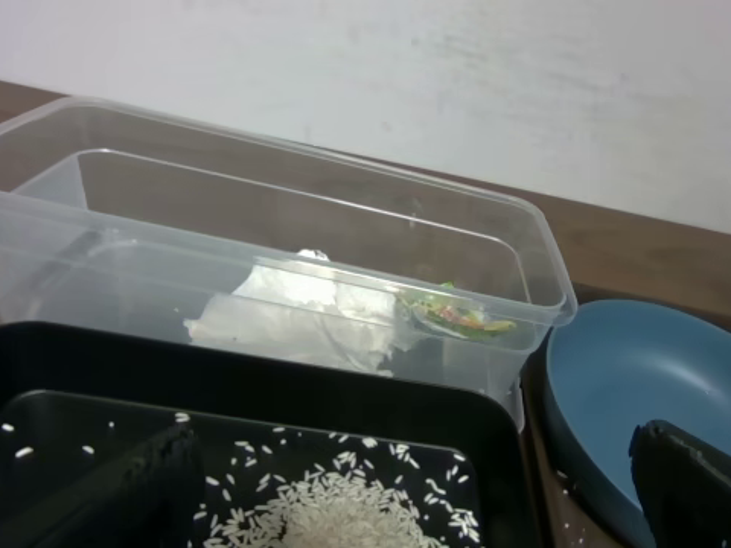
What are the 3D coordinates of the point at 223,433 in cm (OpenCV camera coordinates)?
(-7.4, 8.4, 26.8)

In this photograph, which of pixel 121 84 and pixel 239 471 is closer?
pixel 239 471

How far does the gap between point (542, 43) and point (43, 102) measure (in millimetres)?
538

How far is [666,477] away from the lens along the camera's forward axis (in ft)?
0.240

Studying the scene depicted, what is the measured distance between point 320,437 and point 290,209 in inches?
6.44

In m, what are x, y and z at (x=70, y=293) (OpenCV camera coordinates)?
(-0.149, 0.010, 0.266)

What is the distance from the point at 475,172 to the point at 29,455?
19.99 inches

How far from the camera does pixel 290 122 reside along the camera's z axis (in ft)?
1.915

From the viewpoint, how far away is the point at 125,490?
0.258 feet

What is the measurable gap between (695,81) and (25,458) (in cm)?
67.4

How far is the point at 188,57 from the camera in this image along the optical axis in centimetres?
55.1

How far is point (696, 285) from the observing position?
49.5cm

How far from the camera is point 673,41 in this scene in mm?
504

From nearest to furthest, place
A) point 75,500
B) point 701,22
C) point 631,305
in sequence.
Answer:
point 75,500 → point 631,305 → point 701,22

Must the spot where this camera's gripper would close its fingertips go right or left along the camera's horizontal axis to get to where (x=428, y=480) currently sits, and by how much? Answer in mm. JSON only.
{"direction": "right", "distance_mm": 26}

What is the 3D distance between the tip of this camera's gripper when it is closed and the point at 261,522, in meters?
0.170

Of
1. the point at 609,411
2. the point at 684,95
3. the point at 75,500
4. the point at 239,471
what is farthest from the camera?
the point at 684,95

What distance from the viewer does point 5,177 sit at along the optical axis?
0.931 feet

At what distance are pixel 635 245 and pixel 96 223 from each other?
0.535m

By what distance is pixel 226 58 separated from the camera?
549mm

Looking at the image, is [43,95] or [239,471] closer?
[239,471]

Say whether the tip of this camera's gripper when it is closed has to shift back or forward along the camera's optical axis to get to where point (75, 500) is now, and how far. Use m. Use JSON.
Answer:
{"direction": "back", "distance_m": 0.024}

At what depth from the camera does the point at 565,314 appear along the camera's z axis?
0.240 metres

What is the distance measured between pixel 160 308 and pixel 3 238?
75 mm

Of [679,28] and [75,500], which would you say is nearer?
[75,500]

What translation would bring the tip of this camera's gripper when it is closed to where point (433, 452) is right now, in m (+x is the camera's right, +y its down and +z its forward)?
(0.030, 0.068, 0.183)

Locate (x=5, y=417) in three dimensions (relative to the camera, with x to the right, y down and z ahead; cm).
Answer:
(-17.4, 7.0, 25.7)
